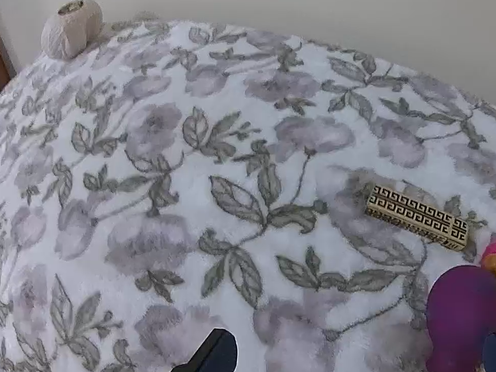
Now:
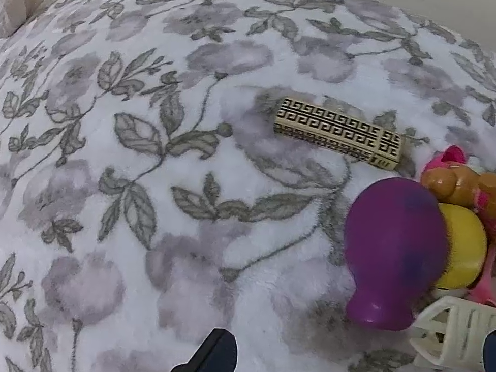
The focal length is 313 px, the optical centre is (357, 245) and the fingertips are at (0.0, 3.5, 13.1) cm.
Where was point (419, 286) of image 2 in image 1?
[481, 347]
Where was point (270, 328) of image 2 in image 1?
out of view
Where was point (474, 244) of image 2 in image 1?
out of view
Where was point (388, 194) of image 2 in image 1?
[467, 281]
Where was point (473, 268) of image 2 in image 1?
out of view
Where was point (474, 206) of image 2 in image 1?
out of view
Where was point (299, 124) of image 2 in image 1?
[388, 210]
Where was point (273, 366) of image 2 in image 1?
out of view
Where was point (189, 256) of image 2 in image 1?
[295, 318]
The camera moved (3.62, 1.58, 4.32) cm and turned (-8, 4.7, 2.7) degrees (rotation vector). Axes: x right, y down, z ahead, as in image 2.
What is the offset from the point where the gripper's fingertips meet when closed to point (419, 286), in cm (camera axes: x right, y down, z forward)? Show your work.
Match in image 1: (481, 347)
Lens distortion: too large to triangulate
Depth by eye ≈ 13.4 cm
Right of the camera = (x − centre x) × depth ÷ focal length = (419 − 357) × 13.4 ÷ 313 = 2.7 cm
Down from the camera = (y − centre y) × depth ÷ focal length = (286 − 245) × 13.4 ÷ 313 = 1.8 cm
Offset = (right, down, depth) − fingertips = (2.7, 1.8, 13.4) − (0.0, 3.5, 13.1) = (2.7, -1.7, 0.3) cm
Between the fingers? maybe
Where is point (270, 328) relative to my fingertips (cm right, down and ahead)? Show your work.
Match in image 1: out of view, so can't triangulate
Depth by eye ≈ 15.2 cm
Right of the camera ≈ -4.5 cm
Down from the camera ≈ 4.2 cm
Offset = (right, down, depth) − fingertips = (-4.5, 4.2, 15.2) − (0.0, 3.5, 13.1) = (-4.5, 0.7, 2.1) cm
Between the fingers? no
